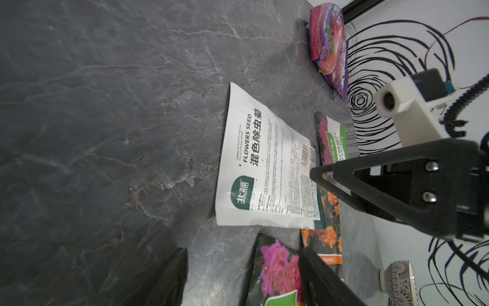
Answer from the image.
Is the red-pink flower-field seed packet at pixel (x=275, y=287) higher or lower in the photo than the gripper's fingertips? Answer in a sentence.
In the photo, the red-pink flower-field seed packet at pixel (x=275, y=287) appears lower than the gripper's fingertips.

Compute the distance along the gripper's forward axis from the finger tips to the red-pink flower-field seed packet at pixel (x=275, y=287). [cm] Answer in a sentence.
The along-axis distance from the fingertips to the red-pink flower-field seed packet at pixel (x=275, y=287) works out to 2.0 centimeters.

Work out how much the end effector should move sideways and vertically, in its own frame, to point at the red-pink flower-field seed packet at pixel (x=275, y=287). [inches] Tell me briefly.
Move 1.1 inches right and 2.9 inches down.

